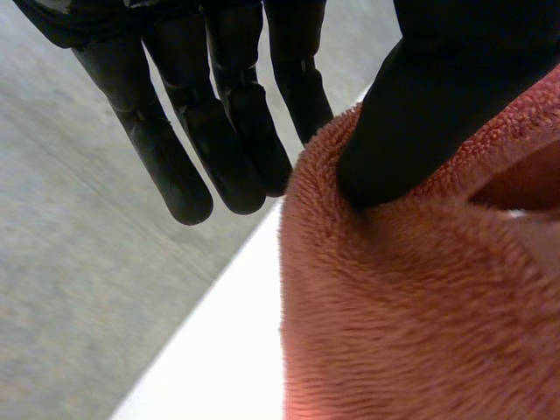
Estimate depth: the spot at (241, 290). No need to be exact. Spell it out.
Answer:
Twenty-one inches.
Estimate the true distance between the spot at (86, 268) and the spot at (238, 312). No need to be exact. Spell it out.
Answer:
Eleven inches.
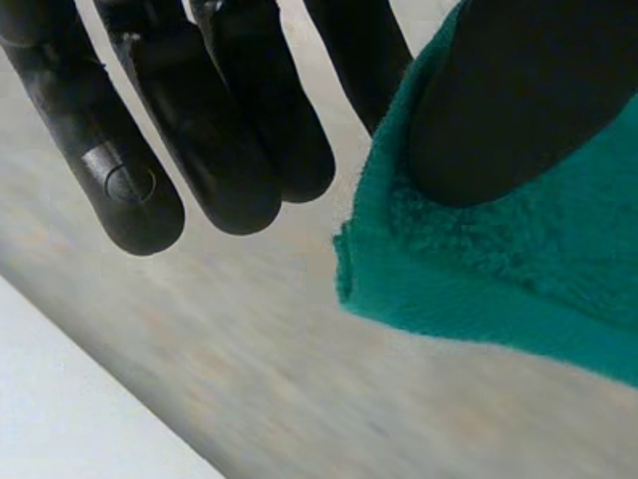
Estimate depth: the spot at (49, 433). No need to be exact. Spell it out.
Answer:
Twenty-three inches.
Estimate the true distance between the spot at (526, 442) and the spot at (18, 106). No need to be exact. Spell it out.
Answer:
Twenty-six inches.
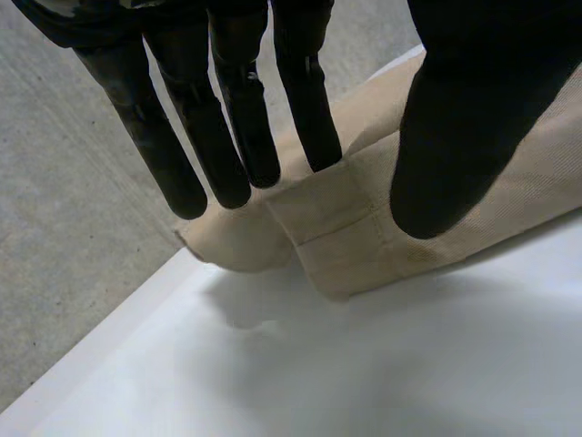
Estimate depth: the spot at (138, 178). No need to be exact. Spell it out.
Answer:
Nineteen inches.
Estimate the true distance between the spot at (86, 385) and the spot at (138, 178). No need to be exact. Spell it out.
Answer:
Twelve inches.
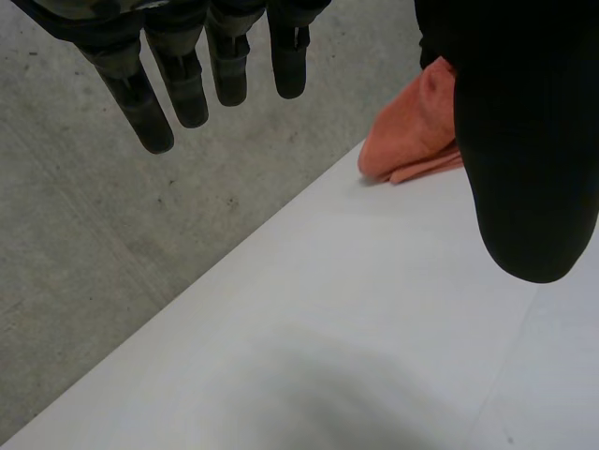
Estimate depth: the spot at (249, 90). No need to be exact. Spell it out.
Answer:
Twenty-nine inches.
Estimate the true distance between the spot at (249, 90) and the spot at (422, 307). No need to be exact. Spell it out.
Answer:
Twenty-four inches.
